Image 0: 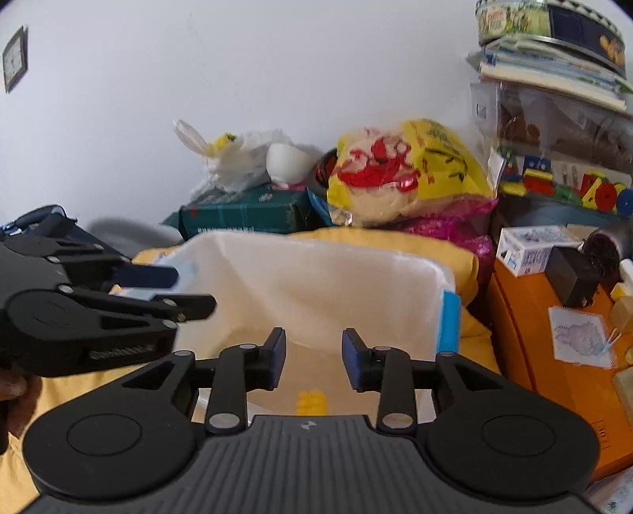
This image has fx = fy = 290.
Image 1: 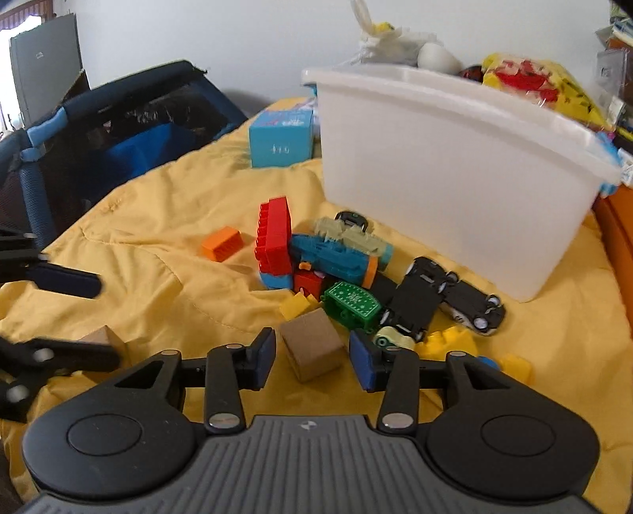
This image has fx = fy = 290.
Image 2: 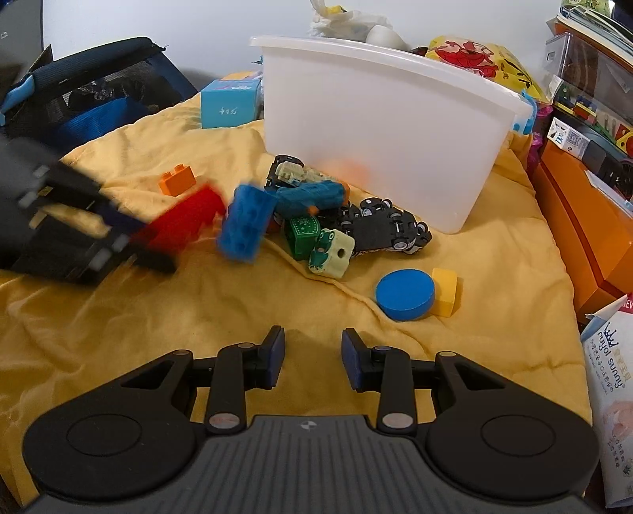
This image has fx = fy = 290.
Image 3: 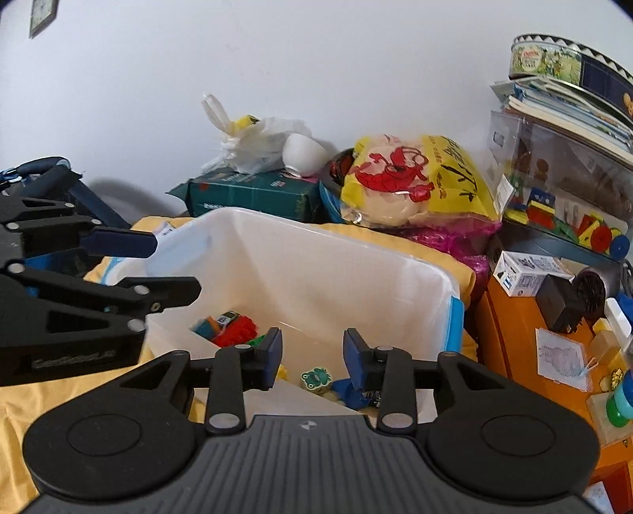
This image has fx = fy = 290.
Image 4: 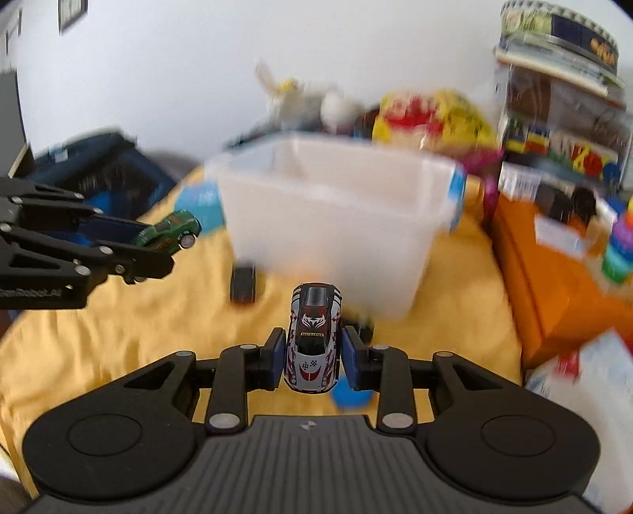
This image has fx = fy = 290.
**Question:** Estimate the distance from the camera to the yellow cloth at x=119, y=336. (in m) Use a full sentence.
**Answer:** Measured from the camera, the yellow cloth at x=119, y=336 is 0.266m away.

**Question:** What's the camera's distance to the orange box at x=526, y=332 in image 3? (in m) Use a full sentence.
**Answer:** The camera depth at the orange box at x=526, y=332 in image 3 is 0.241m.

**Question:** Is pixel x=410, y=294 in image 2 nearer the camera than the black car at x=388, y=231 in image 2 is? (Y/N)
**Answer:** Y

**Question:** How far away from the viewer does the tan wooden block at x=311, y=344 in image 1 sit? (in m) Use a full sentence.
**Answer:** The tan wooden block at x=311, y=344 in image 1 is at a depth of 0.152m.

